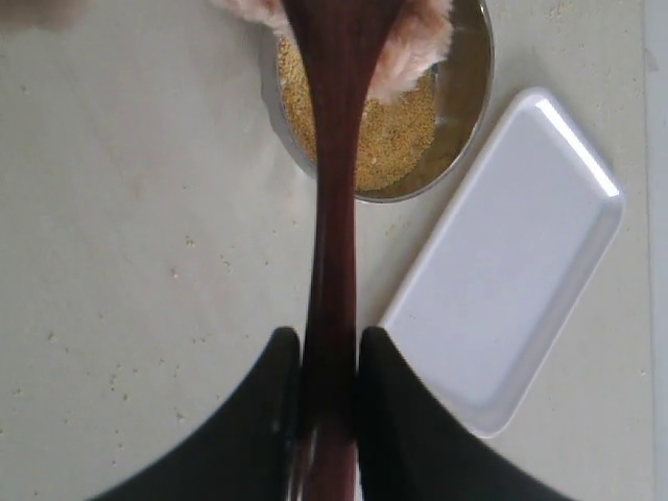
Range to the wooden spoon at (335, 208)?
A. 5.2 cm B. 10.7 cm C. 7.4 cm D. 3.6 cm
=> B.
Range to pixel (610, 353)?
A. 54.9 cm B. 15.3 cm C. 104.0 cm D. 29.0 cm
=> A.
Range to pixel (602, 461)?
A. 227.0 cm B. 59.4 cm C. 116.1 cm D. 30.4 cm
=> B.
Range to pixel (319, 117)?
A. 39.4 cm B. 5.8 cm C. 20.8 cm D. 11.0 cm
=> D.
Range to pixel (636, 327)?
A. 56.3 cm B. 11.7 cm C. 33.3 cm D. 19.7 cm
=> A.
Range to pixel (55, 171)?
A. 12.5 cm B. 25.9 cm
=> B.
